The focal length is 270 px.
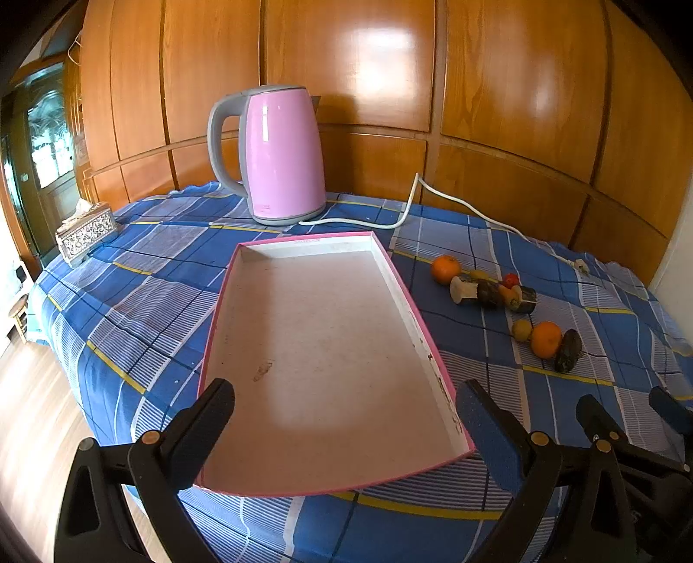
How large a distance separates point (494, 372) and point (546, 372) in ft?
0.244

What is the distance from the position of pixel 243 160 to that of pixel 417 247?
1.042 feet

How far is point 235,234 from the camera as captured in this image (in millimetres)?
423

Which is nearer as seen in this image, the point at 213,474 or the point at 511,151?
the point at 213,474

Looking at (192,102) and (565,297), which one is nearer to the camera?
(565,297)

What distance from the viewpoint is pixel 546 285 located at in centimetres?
34.4

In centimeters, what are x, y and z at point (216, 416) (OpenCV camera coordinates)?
(-4.8, 4.3, 8.5)

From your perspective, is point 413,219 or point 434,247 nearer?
point 434,247

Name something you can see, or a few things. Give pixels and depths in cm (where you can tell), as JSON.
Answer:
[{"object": "patterned tissue box", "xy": [86, 234]}, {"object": "pink electric kettle", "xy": [281, 156], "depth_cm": 36.5}, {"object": "shallow pink tray", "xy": [403, 290], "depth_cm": 26.6}]

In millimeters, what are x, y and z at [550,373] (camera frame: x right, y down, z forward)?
(228, 80, 222)

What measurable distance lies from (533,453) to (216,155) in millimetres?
483

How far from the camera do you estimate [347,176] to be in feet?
1.802

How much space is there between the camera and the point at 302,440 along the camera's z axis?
0.176 metres

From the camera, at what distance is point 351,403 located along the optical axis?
201 mm

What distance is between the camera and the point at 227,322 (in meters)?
0.258

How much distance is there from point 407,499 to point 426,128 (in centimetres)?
57.4

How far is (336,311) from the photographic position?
279 mm

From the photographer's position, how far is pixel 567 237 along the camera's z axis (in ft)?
1.478
